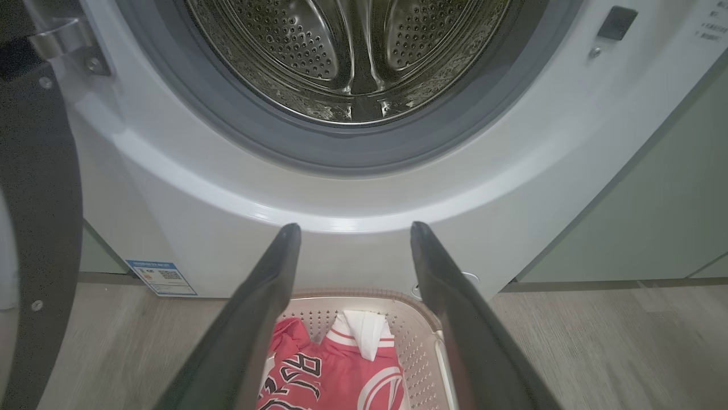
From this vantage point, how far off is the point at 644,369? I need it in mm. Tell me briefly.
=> Estimated at 522 mm.
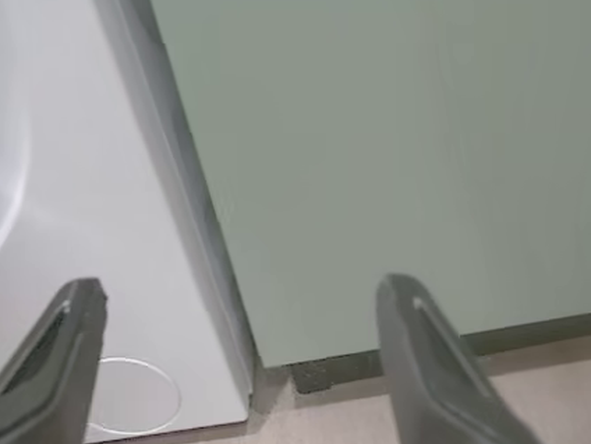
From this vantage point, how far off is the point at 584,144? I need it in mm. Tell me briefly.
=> Estimated at 574 mm.
